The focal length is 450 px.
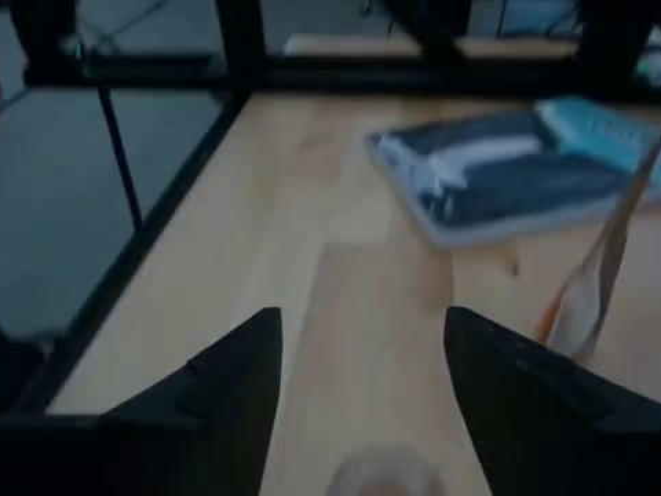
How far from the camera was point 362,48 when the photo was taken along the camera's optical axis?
545 millimetres

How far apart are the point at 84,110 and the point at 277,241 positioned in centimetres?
252.5

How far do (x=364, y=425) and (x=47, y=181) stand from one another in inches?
81.89

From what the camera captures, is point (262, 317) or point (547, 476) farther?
point (262, 317)

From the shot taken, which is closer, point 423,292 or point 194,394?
point 194,394

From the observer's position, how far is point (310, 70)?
493 millimetres

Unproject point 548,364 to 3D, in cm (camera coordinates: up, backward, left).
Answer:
(-1.9, -7.5, -3.6)

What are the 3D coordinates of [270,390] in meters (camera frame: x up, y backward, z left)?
(-0.029, -0.089, 0.012)

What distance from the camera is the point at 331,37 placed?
1.950ft

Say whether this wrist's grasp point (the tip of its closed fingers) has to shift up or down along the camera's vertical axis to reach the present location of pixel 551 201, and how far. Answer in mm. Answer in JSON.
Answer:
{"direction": "up", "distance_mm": 52}

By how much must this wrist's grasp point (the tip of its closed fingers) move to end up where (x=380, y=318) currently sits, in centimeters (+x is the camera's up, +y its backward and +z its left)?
(-2.2, -14.9, -2.1)

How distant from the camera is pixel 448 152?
371 millimetres

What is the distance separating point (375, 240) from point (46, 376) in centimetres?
21.2

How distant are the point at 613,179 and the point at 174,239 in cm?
32.5

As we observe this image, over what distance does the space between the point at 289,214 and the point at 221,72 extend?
9.57 inches

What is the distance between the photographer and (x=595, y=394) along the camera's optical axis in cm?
6.4

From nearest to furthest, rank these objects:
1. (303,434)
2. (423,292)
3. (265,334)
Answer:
(265,334)
(303,434)
(423,292)

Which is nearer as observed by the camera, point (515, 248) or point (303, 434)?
point (303, 434)

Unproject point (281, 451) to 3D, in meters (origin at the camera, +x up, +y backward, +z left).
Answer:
(-0.094, -0.204, 0.023)

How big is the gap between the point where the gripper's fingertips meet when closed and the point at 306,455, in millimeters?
121

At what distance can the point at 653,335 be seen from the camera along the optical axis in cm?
24.3

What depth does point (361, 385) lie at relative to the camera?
22.8 centimetres

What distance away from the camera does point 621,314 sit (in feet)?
0.831

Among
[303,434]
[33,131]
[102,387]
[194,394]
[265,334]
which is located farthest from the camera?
[33,131]

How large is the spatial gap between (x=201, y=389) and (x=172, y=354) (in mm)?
198

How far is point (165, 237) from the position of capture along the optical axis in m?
0.320

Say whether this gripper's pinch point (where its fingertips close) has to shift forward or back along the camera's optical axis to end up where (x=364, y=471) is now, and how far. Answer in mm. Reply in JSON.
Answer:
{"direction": "forward", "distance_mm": 87}
